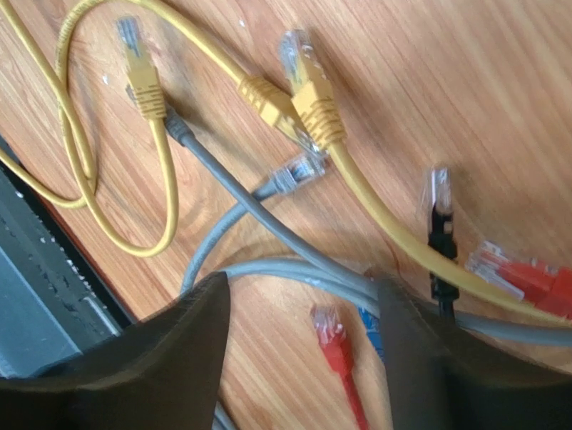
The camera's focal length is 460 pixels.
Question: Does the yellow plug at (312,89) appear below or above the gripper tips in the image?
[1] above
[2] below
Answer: 1

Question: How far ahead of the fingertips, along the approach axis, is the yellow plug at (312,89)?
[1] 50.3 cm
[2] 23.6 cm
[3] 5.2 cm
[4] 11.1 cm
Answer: 3

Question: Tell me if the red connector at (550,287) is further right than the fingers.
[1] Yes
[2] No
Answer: 1

